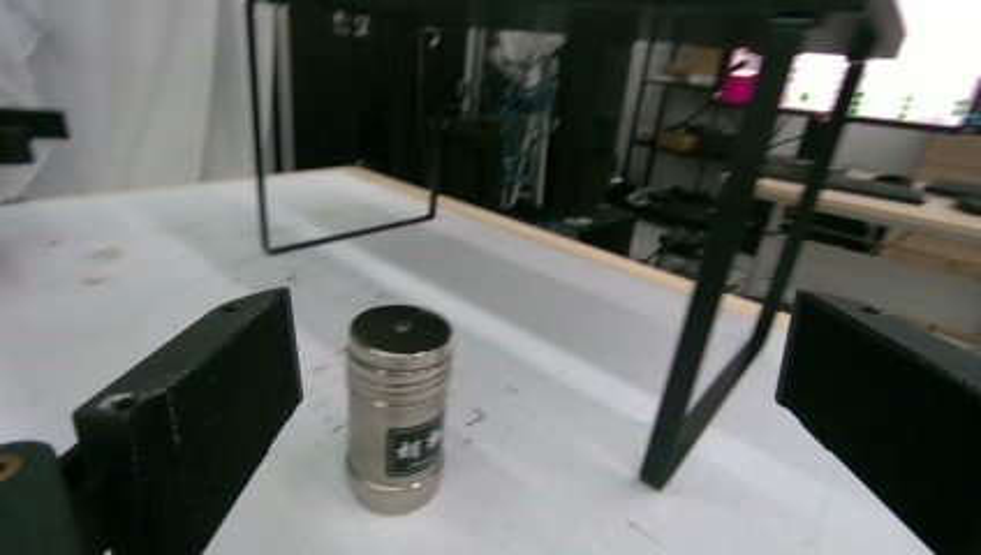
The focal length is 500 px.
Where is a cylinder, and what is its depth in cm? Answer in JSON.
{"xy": [396, 408], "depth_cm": 18.5}
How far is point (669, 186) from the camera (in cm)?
332.3
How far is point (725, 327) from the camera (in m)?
0.396
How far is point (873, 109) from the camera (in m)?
1.311
